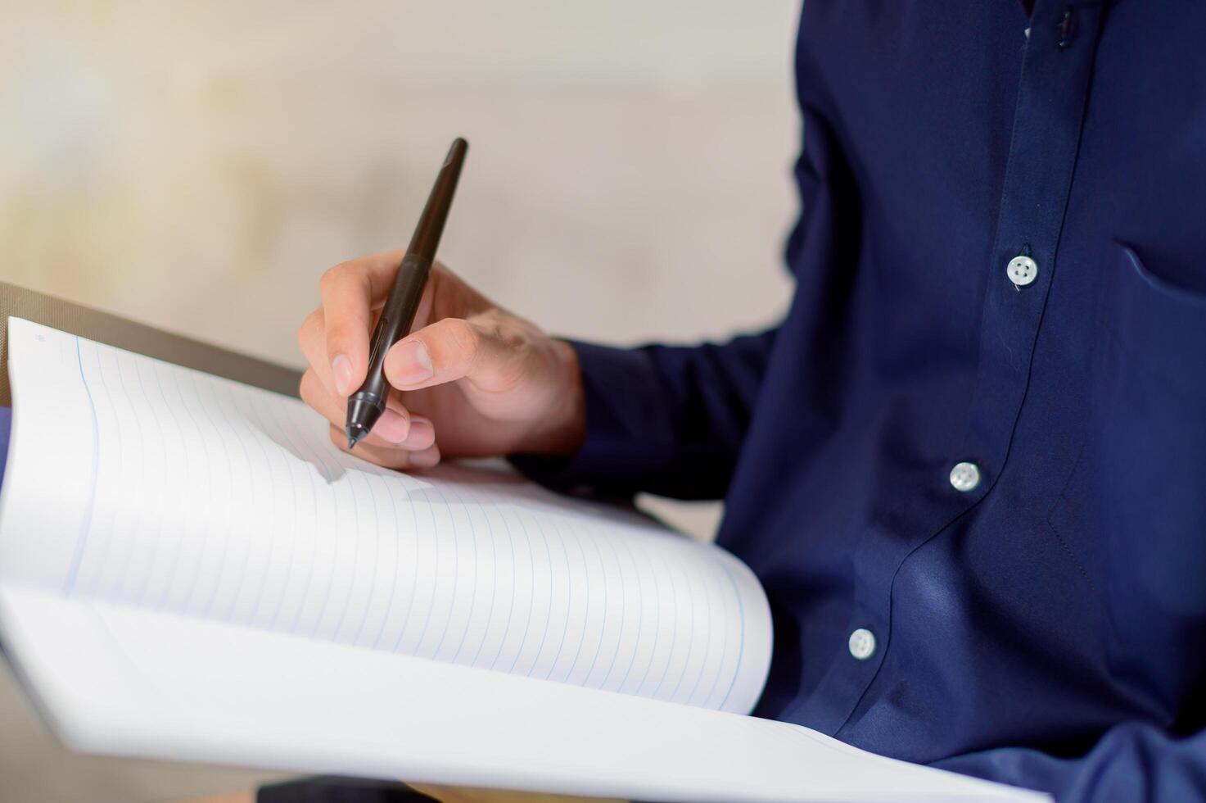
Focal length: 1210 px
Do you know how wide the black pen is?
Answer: Just about 1.2 cm.
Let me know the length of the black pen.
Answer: 14.0 cm, roughly.
